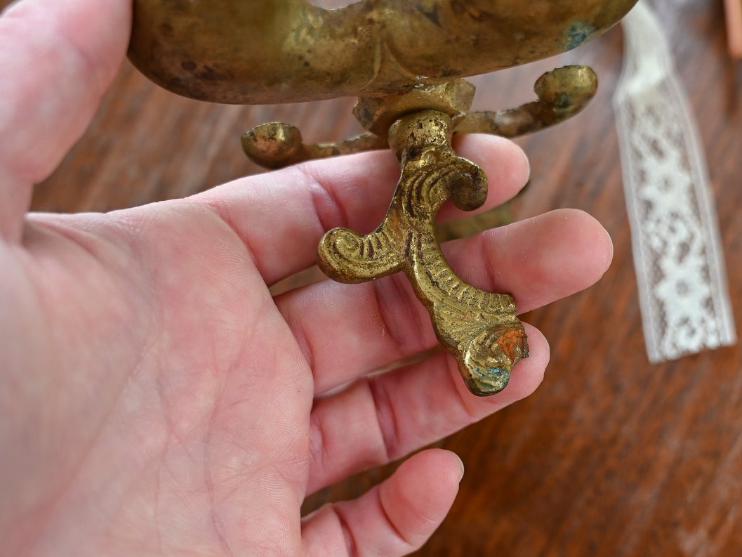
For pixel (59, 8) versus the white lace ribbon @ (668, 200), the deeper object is the white lace ribbon @ (668, 200).
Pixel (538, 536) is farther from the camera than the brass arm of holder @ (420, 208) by 77 millimeters.
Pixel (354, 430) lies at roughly 338 millimeters from the camera.
